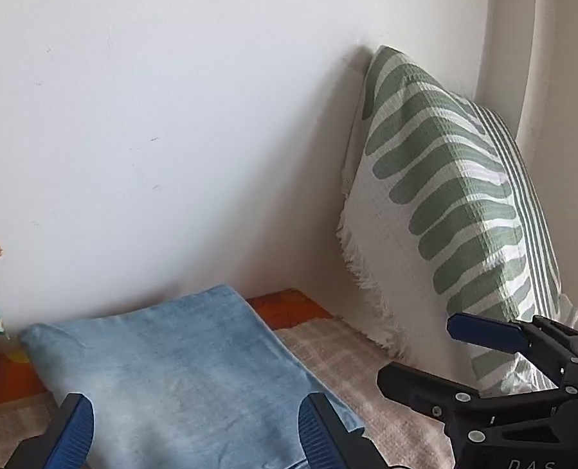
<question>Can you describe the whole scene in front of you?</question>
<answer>I see a blue piece of fabric lying on a patterned cloth surface against a plain white wall. To the right, a green and white striped textile with a fringed edge stands upright. Parts of my dark gripper show along the bottom and right side.</answer>
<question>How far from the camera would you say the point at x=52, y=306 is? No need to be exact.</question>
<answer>374 mm.</answer>
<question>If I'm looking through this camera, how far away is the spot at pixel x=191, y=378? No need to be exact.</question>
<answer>354 mm.</answer>
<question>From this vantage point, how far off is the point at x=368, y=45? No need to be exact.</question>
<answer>579 mm.</answer>
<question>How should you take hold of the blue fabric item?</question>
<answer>Pinch a raised fold or edge gently.</answer>
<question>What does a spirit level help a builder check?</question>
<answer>It shows whether a surface is perfectly horizontal or vertical.</answer>
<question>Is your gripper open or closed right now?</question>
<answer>My gripper is open, with its two fingertips spread apart.</answer>
